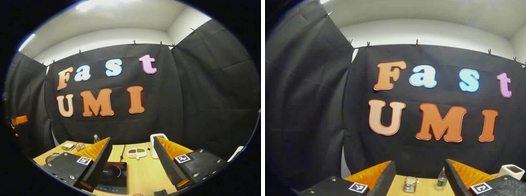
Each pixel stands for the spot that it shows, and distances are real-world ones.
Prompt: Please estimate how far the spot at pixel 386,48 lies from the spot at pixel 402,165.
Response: 124.1 cm

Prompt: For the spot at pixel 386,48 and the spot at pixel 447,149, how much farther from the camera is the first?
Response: 29.3 cm

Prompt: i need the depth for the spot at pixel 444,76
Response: 86.4 cm

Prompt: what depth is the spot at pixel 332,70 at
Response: 90.0 cm

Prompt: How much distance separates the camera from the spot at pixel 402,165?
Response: 84.2 cm

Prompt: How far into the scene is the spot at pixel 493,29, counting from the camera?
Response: 91.9 cm

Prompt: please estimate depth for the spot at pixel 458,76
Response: 81.8 cm

